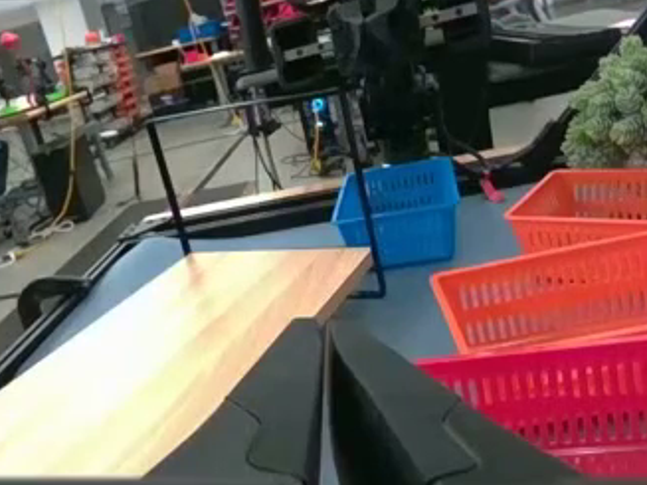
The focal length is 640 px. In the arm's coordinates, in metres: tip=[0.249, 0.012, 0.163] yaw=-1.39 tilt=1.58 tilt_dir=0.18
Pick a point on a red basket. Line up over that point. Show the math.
Red basket: at (630, 406)
Spot straight below the gripper: below the picture
Error right in the picture ≈ 0.144 m
Error up in the picture ≈ 0.193 m
Picture right, in the arm's axes = (cos(yaw), sin(yaw)) = (cos(-1.39), sin(-1.39)) = (0.180, -0.984)
Picture up, in the arm's axes = (-sin(yaw), cos(yaw)) = (0.984, 0.180)
Move = error right × picture right + error up × picture up = 0.144 × (0.180, -0.984) + 0.193 × (0.984, 0.180) = (0.216, -0.107) m
New position = tip + move = (0.249, 0.012) + (0.216, -0.107) = (0.465, -0.095) m
Distance to move = √(0.216² + (-0.107)²) = 0.241 m
Lined up before moving (within 0.02 m)? 0.241 ≥ 0.02, so no
